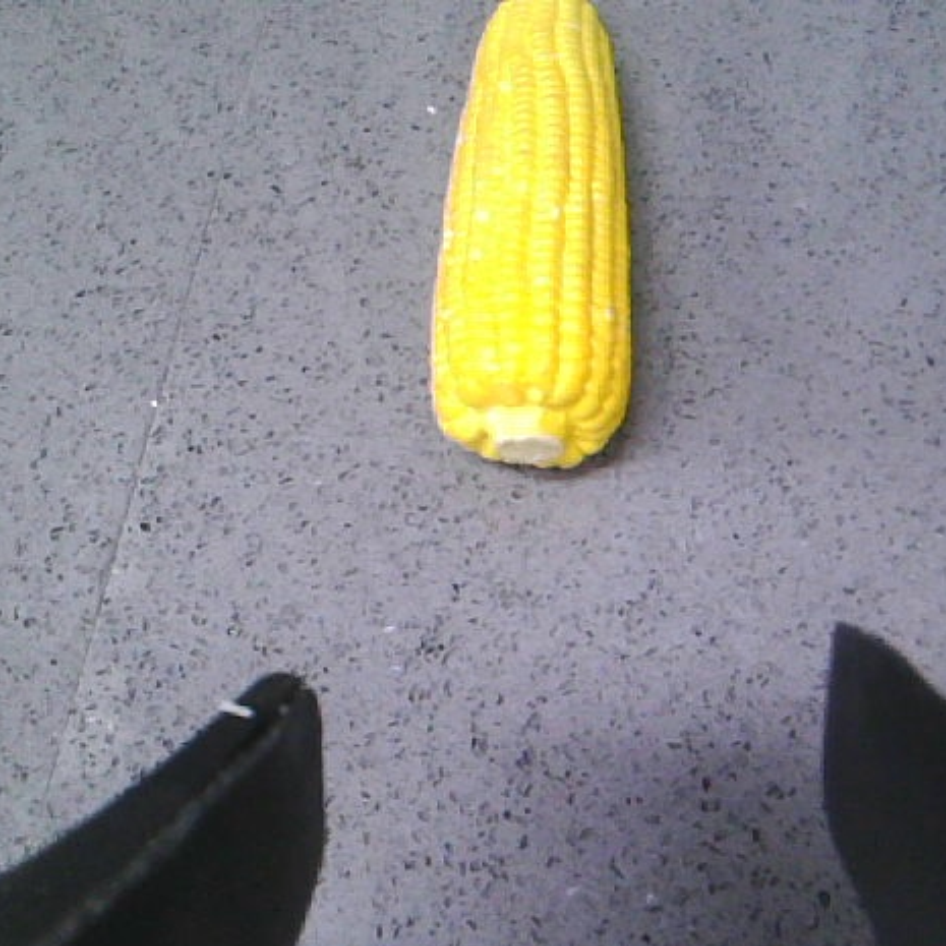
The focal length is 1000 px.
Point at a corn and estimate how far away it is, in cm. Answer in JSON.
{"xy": [529, 234], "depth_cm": 25.1}
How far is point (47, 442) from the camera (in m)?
0.28
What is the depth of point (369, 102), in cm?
34.0
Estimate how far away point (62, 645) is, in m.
0.25
